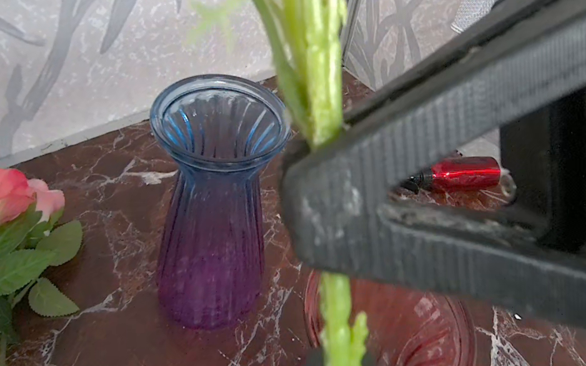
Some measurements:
distance camera to the blue-to-purple vase at (210, 200): 13 inches.
range to point (348, 248): 3 inches.
sensor-to-point (364, 8) distance: 33 inches.
camera range to point (37, 350): 17 inches.
point (360, 340) range from camera: 3 inches.
additional distance point (233, 83) beyond point (368, 193): 11 inches.
